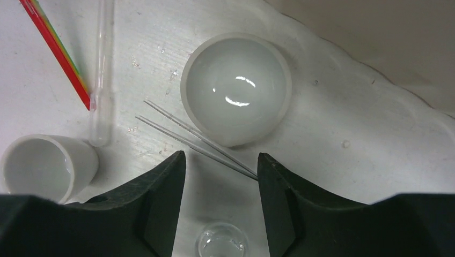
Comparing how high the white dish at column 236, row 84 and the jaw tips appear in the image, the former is higher.
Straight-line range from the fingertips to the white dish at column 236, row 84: 0.050 metres.
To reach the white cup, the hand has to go left.
